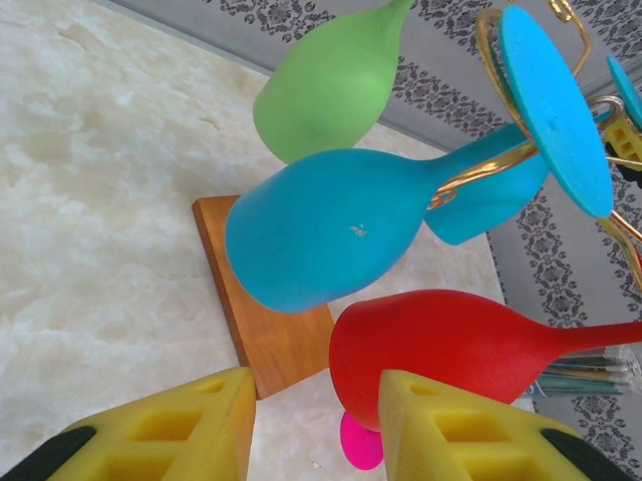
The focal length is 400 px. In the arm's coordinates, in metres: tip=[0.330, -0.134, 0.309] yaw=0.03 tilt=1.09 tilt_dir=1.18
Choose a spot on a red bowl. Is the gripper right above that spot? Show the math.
Red bowl: pixel (451, 351)
Where the gripper would land: (80, 427)
Gap right in the image ≈ 0.109 m
Gap up in the image ≈ 0.030 m
Image right, in the arm's axes = (cos(yaw), sin(yaw)) = (cos(0.03), sin(0.03)) = (1.000, 0.030)
Image up, in the arm's axes = (-sin(yaw), cos(yaw)) = (-0.030, 1.000)
Move = gap right · image right + gap up · image up = 0.109 · (1.000, 0.030) + 0.030 · (-0.030, 1.000) = (0.108, 0.033) m
Target = tip + move = (0.330, -0.134) + (0.108, 0.033) = (0.438, -0.101) m
Length of the move = √(0.108² + 0.033²) = 0.113 m
Lined up (within 0.02 m)? 0.113 ≥ 0.02, so no
